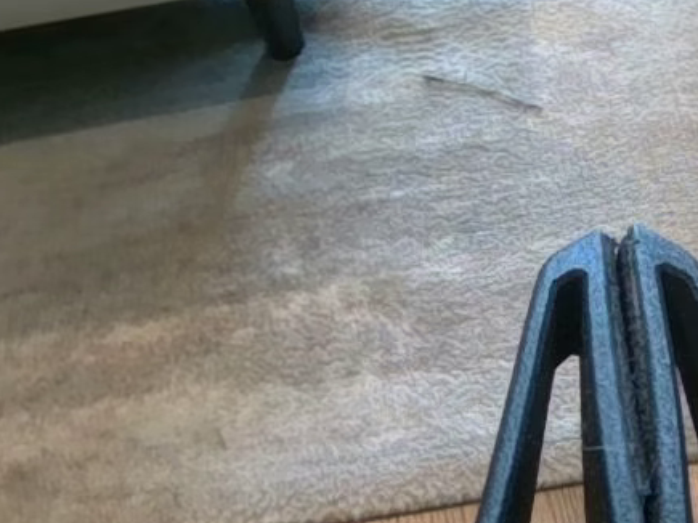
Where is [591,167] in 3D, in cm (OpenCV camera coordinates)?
(20.0, -7.7, 83.7)

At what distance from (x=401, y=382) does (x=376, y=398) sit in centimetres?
2.2

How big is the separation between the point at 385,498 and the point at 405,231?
8.85 inches

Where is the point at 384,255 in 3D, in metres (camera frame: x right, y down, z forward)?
(0.031, -0.003, 0.838)

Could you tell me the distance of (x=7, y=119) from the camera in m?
1.019

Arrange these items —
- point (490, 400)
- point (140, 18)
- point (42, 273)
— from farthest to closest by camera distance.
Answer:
point (140, 18), point (42, 273), point (490, 400)

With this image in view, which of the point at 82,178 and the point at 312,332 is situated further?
the point at 82,178

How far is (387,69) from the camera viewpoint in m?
0.947

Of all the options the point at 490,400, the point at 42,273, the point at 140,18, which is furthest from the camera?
the point at 140,18

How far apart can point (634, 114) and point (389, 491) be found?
1.240ft

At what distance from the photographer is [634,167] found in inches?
32.53

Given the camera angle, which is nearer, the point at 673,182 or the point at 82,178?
the point at 673,182

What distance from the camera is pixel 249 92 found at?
96.9cm

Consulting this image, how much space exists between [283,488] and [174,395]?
121 millimetres

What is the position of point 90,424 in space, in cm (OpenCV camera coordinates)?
(-18.8, 12.4, 82.0)

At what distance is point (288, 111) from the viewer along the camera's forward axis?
94.7 centimetres

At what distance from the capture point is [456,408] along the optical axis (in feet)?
2.459

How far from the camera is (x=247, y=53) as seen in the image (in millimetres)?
998

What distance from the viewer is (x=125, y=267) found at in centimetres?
89.4

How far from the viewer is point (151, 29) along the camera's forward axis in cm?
103.8

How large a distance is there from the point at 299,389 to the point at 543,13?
0.414 metres

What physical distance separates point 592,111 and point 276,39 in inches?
11.68

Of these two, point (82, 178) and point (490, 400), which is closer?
point (490, 400)
